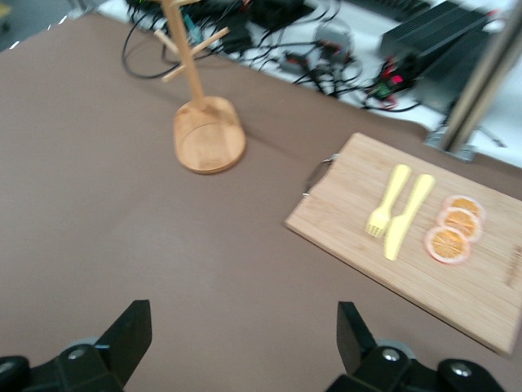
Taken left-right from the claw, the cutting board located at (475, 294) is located 0.30 m right.
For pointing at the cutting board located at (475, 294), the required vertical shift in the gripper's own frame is down.
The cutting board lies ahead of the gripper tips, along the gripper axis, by 0.25 m.
